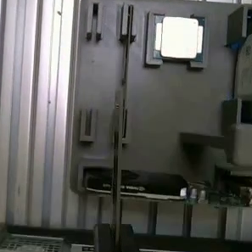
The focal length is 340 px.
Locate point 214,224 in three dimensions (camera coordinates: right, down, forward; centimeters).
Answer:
(9.9, 11.1, 38.7)

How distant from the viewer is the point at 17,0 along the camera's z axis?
0.36m

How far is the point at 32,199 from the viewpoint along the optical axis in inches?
14.21

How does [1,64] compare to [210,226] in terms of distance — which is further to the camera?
[210,226]

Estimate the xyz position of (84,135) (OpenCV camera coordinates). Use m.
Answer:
(-0.043, 0.010, 0.339)

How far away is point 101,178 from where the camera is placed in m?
0.30

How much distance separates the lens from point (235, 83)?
37.2cm

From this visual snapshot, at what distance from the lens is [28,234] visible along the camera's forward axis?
1.159 feet

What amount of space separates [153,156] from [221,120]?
84mm

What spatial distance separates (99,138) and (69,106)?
5.0 cm

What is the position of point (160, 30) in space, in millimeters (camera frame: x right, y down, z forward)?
(36, -100, 358)

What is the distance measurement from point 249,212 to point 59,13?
31.0 centimetres

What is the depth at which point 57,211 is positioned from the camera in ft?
1.20

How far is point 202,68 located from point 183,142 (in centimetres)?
8.3

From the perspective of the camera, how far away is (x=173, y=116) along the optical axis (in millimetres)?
372

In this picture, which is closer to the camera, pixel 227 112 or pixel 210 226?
pixel 227 112

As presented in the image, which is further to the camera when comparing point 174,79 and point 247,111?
point 174,79

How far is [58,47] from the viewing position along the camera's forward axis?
36.7 centimetres

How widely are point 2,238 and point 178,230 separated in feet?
0.63

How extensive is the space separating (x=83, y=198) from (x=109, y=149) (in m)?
0.06

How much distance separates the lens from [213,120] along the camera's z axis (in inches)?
14.85
